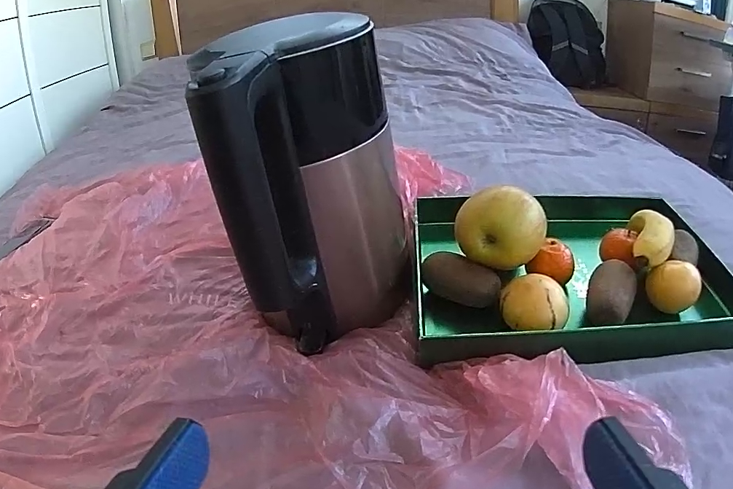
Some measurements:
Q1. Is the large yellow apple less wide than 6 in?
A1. Yes.

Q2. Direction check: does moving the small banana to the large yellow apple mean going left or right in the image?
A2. Left.

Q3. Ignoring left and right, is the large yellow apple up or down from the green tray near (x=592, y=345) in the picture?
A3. Up.

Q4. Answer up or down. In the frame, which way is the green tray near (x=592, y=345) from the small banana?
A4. Down.

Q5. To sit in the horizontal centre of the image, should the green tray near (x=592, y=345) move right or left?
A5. Left.

